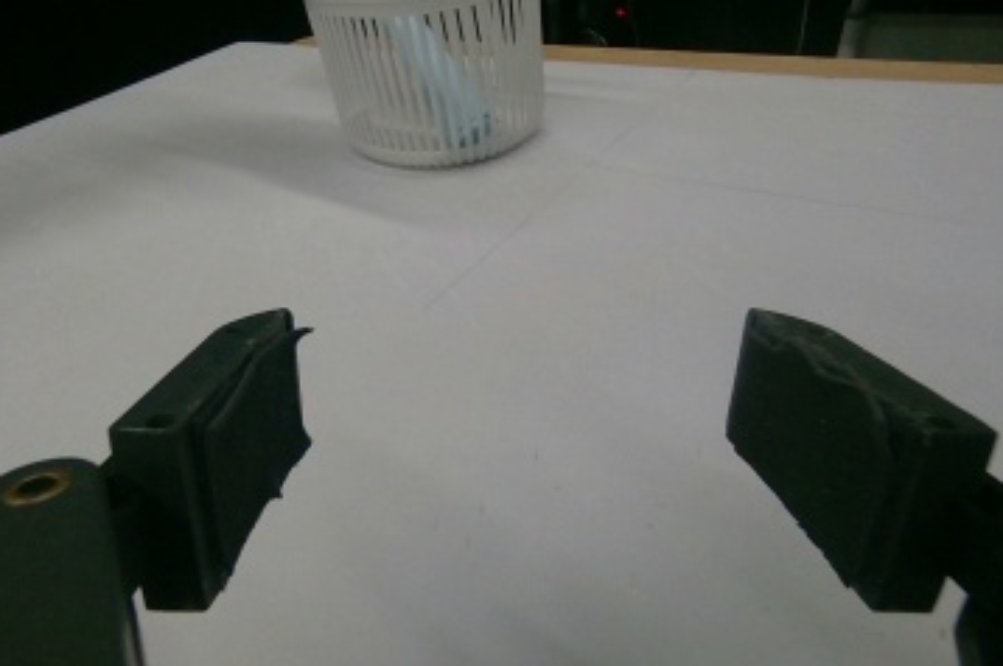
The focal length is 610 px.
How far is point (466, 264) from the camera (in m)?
0.259
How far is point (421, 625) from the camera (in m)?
0.144
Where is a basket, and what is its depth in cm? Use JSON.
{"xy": [432, 57], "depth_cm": 29.2}
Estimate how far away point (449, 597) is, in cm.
14.8
